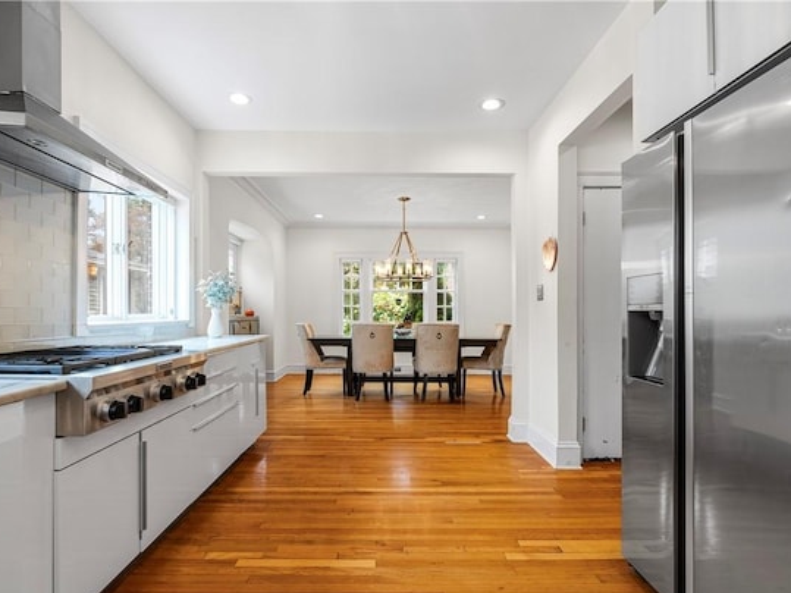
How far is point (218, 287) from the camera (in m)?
3.701
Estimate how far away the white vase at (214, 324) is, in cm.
362.3
